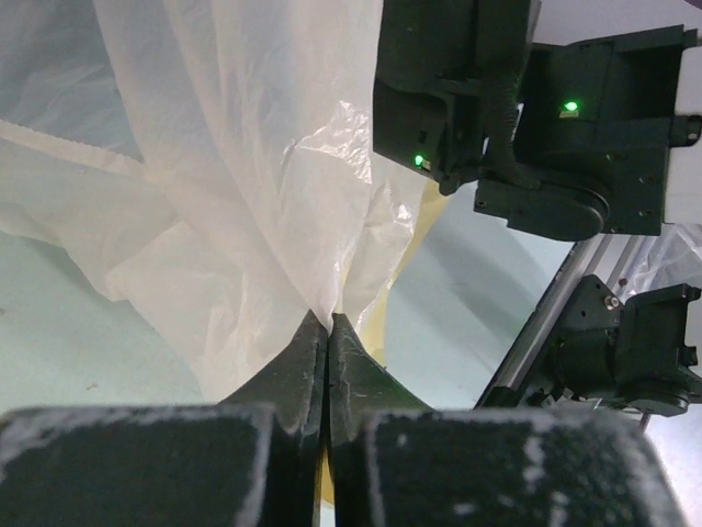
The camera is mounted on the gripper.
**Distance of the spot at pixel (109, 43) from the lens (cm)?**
36.3 cm

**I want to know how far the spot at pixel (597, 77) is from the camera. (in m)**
0.191 m

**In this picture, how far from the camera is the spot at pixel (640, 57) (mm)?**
186 mm

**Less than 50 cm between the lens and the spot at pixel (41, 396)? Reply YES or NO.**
YES

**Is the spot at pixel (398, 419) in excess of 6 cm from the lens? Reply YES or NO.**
NO

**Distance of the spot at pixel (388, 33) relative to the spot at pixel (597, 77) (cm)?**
8.8 cm

